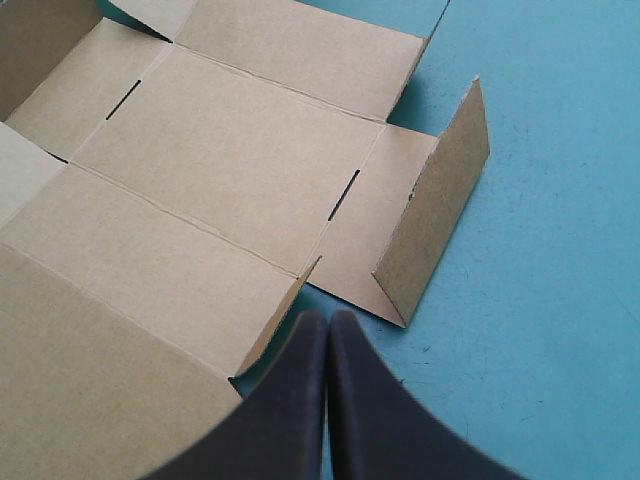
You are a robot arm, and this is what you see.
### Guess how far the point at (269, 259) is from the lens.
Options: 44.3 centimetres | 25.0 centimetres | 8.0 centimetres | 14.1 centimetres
44.3 centimetres

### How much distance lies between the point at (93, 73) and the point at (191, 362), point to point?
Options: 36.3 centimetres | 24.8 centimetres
36.3 centimetres

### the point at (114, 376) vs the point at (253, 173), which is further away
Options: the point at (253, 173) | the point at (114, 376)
the point at (253, 173)

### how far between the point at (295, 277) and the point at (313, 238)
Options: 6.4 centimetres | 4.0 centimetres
4.0 centimetres

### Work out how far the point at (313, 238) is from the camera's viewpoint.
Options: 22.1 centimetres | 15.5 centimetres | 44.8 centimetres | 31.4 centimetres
44.8 centimetres

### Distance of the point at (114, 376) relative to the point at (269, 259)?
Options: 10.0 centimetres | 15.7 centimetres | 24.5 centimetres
15.7 centimetres

